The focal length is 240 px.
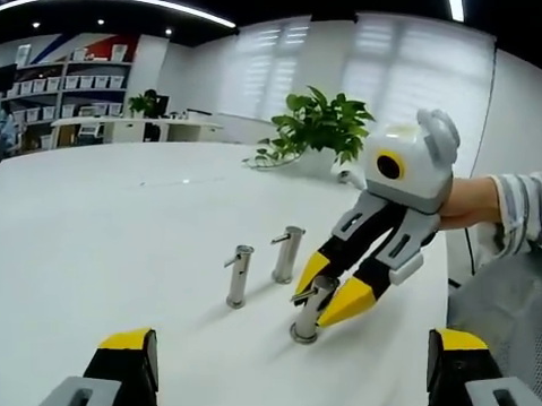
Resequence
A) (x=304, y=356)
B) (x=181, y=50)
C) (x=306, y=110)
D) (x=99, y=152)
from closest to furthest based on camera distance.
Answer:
(x=304, y=356) < (x=99, y=152) < (x=306, y=110) < (x=181, y=50)

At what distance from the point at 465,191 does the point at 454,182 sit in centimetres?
1.5

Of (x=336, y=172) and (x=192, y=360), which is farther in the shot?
(x=336, y=172)

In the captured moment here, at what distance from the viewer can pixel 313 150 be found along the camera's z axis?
855mm

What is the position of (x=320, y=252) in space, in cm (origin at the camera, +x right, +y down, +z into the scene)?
(4.3, 4.3, 20.2)

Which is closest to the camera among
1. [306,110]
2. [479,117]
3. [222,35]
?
[306,110]

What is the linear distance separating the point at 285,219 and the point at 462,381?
0.408 metres

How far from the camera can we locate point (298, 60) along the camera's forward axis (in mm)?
2835

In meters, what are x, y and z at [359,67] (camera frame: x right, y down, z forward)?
(0.971, -1.601, 2.320)

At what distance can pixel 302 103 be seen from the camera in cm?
88.3

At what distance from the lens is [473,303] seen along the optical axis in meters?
0.232

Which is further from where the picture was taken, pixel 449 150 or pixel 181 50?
pixel 181 50

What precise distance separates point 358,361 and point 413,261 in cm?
10.3

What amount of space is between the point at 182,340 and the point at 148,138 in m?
3.676

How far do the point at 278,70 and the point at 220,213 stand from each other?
3.263 meters

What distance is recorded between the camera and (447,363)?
0.188 ft

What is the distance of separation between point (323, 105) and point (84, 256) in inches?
35.34

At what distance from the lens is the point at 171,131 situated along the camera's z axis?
3.580 meters

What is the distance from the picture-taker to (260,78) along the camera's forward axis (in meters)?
3.277

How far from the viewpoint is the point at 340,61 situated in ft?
8.072

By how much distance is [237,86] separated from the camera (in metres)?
3.604

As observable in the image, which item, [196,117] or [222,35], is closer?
[196,117]

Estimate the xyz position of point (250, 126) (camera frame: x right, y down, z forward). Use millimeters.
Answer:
(-311, -1149, 3443)
